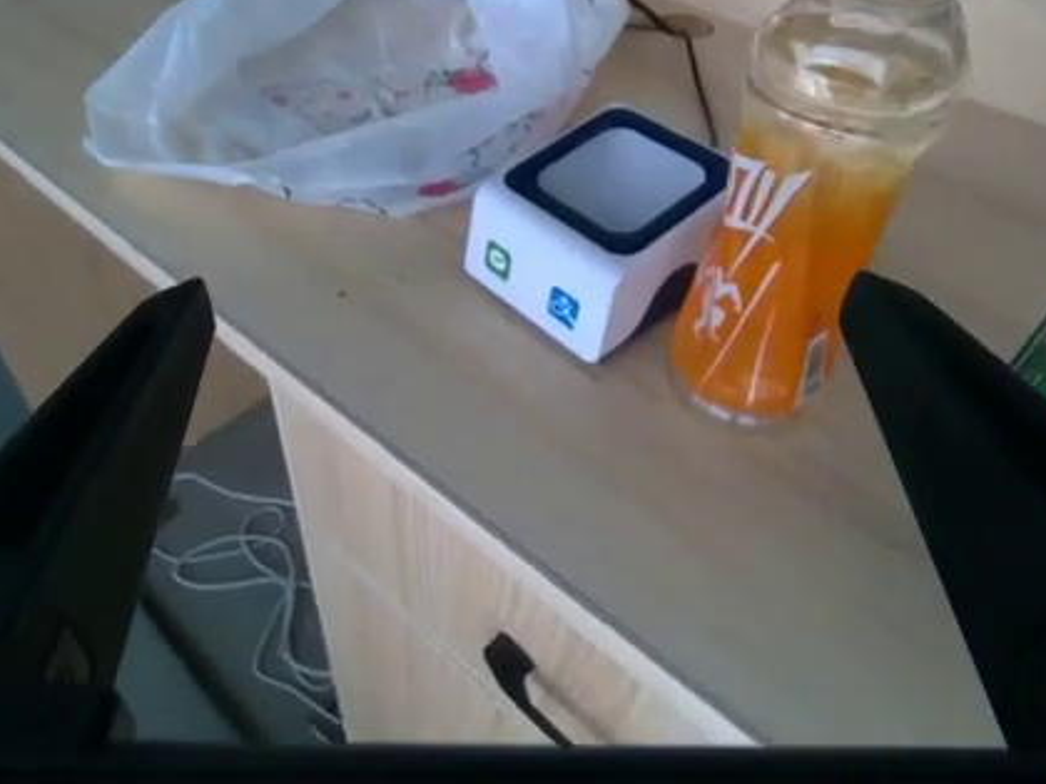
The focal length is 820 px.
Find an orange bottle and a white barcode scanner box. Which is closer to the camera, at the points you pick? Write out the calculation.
Orange bottle: at (860, 48), depth ≈ 24.9 cm
White barcode scanner box: at (593, 222), depth ≈ 38.9 cm
Comparison: 24.9 < 38.9
Answer: orange bottle
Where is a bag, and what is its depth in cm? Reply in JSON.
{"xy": [372, 63], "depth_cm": 63.8}
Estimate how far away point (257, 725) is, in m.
1.27
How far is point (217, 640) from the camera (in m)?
1.38
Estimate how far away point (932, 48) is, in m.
0.24
